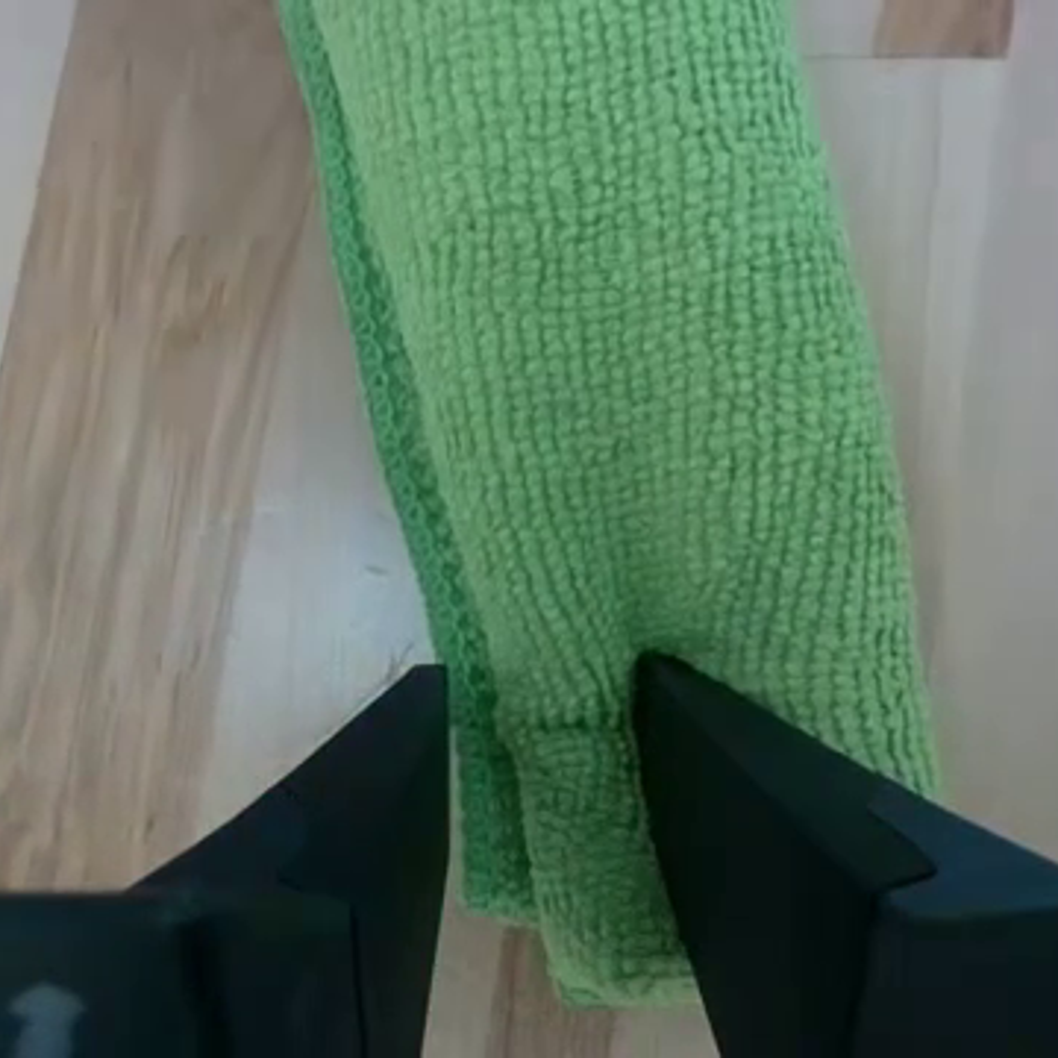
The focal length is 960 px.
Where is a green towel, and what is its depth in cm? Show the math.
Pixel: (592, 251)
Edges: (402, 517), (882, 417)
Span in pixels = √((882 − 402)² + (517 − 417)²) = 490 px
Actual span ≈ 5.6 cm
Depth = focal length × actual span / span in pixels = 960 × 5.6 / 490 = 11.0 cm
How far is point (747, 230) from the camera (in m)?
0.10
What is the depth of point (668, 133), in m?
0.11
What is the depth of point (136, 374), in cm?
12.8
